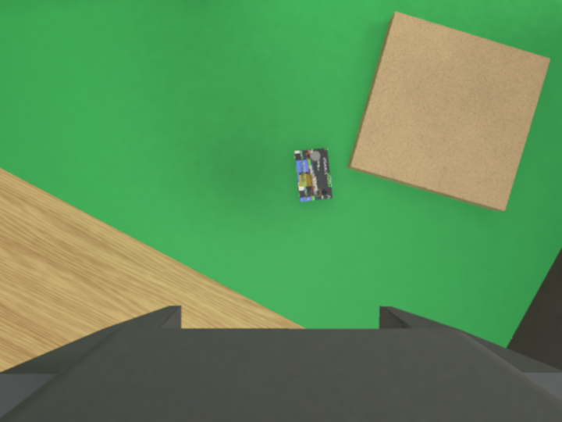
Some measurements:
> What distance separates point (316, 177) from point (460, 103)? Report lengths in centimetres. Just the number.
25.5
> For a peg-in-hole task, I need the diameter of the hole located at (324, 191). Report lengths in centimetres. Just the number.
0.9
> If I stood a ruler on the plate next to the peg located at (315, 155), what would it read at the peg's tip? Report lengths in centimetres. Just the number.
1.7
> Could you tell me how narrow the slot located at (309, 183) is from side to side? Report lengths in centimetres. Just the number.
0.9
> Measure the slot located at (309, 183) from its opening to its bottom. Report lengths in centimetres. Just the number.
1.0
